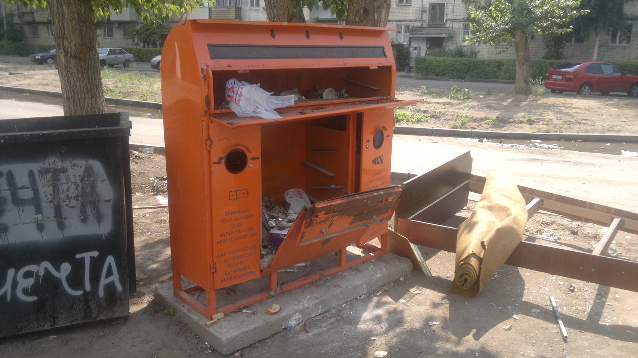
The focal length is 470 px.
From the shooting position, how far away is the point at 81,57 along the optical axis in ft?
18.3

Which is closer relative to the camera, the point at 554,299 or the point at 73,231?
the point at 73,231

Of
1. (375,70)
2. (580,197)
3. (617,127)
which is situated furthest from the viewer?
(617,127)

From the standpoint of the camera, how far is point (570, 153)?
9758 millimetres

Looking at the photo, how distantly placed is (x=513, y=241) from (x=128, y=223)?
117 inches

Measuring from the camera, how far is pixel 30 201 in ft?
9.36

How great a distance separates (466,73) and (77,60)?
86.7ft

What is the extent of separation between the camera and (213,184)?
117 inches

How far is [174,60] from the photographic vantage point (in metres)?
3.08

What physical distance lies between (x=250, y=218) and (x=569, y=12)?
17.5 m

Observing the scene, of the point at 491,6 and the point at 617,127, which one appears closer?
the point at 617,127

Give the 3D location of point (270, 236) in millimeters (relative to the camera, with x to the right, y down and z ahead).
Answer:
(-387, 455, 3736)

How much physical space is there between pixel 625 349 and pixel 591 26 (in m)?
29.6

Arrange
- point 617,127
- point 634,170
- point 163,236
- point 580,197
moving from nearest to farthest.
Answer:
point 163,236 → point 580,197 → point 634,170 → point 617,127

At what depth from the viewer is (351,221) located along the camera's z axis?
3469 mm

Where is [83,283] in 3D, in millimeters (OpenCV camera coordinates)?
(-1555, 691, 3109)

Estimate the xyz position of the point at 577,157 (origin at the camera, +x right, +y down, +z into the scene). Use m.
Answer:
(5.14, -0.43, 9.35)

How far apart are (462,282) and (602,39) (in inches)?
1239

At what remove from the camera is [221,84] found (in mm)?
3705

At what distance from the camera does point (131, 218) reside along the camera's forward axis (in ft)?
11.6

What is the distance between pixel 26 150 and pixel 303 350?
214 cm

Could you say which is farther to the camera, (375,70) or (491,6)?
(491,6)

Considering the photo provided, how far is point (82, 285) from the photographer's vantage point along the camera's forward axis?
3115 mm
